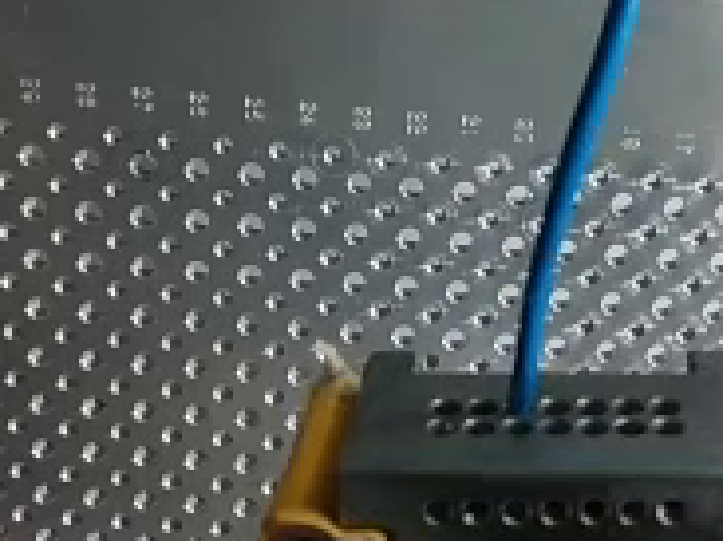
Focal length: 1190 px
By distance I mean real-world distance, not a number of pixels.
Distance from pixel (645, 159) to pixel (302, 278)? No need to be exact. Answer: about 14 centimeters
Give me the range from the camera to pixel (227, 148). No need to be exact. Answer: about 45 centimeters
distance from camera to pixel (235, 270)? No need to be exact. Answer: about 47 centimeters
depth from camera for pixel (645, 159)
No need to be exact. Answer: about 43 centimeters
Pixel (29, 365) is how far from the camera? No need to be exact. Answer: about 49 centimeters
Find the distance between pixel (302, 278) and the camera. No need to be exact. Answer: about 47 centimeters
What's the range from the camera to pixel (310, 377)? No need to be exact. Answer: about 48 centimeters
